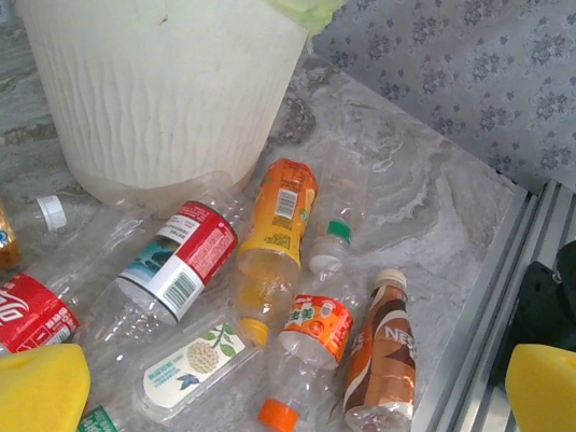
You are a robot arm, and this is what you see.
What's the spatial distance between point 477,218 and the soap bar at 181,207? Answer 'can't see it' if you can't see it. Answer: can't see it
